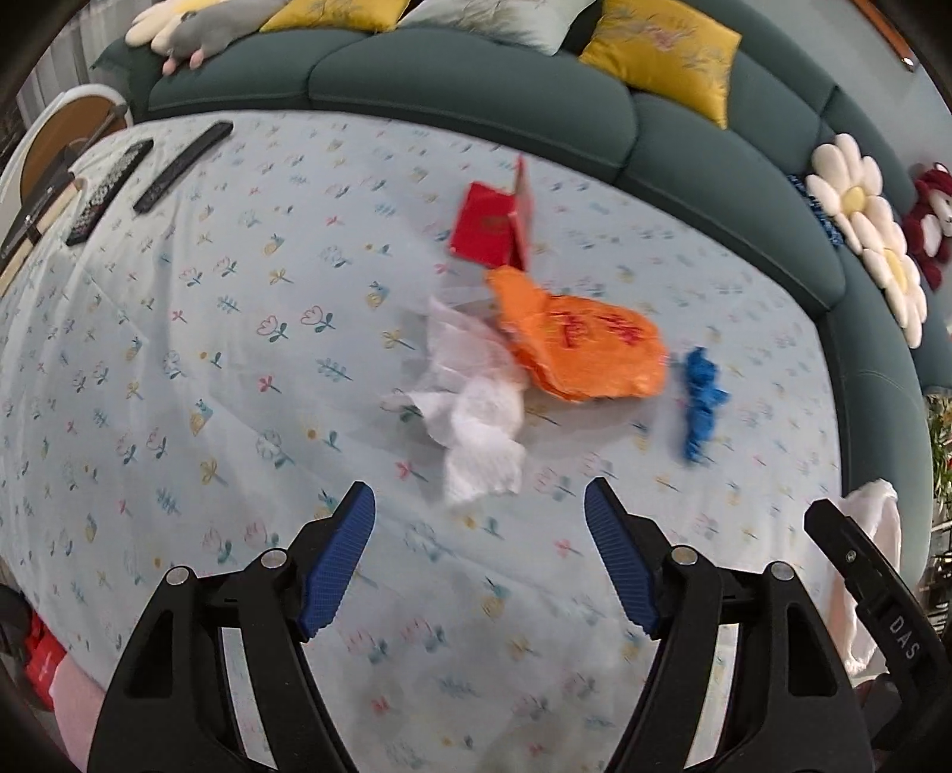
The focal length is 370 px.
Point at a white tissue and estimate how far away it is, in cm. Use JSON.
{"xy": [467, 398], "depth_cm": 18.4}
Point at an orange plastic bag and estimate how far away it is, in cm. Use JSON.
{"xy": [580, 347], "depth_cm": 20.7}
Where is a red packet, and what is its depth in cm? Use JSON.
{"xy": [494, 223], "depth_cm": 26.4}
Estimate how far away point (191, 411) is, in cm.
17.3
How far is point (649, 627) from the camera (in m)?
0.060
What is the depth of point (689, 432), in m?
0.229
